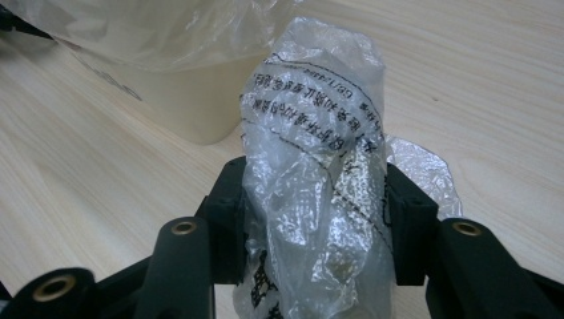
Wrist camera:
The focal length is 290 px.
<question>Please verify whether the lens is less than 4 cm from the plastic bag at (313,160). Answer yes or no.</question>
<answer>No.</answer>
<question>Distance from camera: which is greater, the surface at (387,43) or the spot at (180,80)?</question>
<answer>The surface at (387,43).</answer>
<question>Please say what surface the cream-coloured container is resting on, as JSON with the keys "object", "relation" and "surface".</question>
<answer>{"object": "cream-coloured container", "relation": "on", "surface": "light wood-grain tabletop"}</answer>
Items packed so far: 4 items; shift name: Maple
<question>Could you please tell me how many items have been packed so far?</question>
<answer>4 items</answer>
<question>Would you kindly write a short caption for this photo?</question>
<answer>Gripper holding a plastic-wrapped item</answer>
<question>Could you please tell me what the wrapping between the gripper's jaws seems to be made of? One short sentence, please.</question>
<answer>It seems to be made of thin, clear plastic with dark printing on it.</answer>
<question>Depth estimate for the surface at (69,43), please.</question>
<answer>16.4 cm.</answer>
